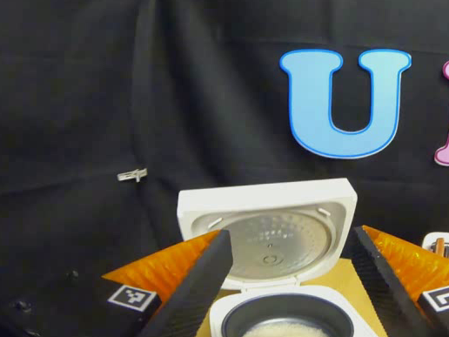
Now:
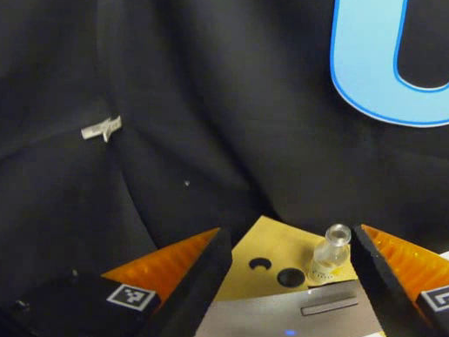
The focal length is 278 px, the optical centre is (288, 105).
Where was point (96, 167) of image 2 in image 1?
[127, 202]
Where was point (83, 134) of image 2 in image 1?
[119, 177]
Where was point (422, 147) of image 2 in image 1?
[359, 172]
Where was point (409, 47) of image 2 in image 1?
[337, 106]
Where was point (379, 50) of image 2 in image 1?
[319, 111]
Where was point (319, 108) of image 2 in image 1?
[289, 154]
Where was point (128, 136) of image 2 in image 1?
[151, 182]
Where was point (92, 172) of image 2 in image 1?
[124, 205]
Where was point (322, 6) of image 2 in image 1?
[282, 87]
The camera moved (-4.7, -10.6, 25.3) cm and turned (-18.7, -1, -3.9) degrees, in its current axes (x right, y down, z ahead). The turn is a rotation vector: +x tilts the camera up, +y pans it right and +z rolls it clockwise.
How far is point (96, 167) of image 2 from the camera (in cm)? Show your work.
Same point in image 1: (127, 202)
Lens distortion: too large to triangulate
Depth by eye ≈ 55.1 cm
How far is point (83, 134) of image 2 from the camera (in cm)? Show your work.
Same point in image 1: (119, 177)
Lens distortion: too large to triangulate
Depth by eye ≈ 51.0 cm
